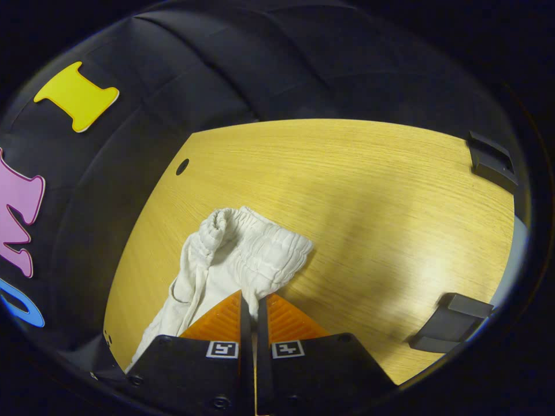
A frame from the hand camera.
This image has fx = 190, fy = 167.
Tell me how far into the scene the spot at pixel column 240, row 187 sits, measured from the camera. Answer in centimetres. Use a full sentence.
In this image, the depth of the spot at pixel column 240, row 187 is roughly 26.0 cm.
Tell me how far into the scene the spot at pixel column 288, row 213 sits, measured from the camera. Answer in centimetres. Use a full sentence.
In this image, the depth of the spot at pixel column 288, row 213 is roughly 19.4 cm.
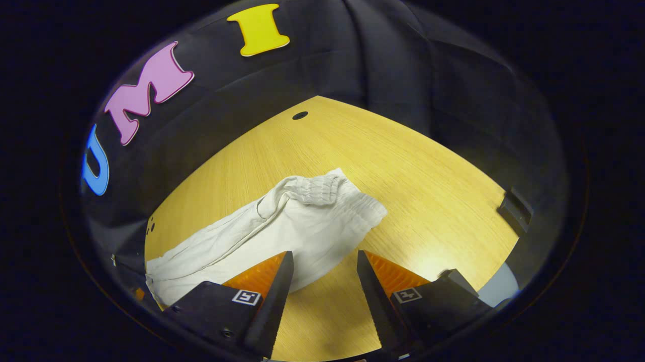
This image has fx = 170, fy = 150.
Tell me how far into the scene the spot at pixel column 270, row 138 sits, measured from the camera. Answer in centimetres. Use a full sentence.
In this image, the depth of the spot at pixel column 270, row 138 is roughly 45.8 cm.
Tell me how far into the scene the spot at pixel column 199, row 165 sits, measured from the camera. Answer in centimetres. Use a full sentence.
In this image, the depth of the spot at pixel column 199, row 165 is roughly 52.3 cm.
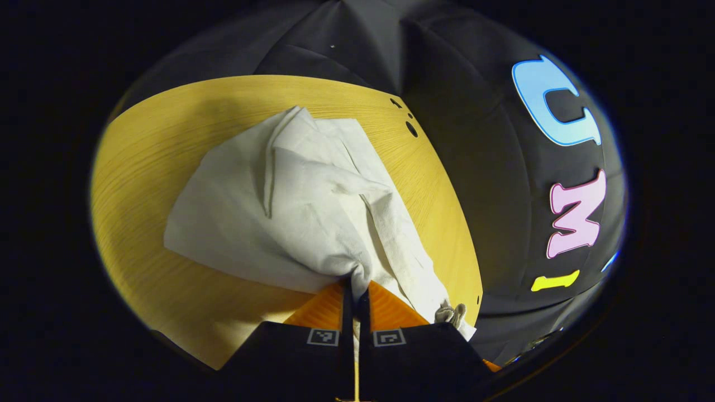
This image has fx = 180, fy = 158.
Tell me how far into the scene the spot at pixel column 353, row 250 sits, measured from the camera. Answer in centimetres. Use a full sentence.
In this image, the depth of the spot at pixel column 353, row 250 is roughly 15.2 cm.
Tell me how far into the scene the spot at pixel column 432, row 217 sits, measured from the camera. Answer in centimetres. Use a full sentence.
In this image, the depth of the spot at pixel column 432, row 217 is roughly 32.7 cm.
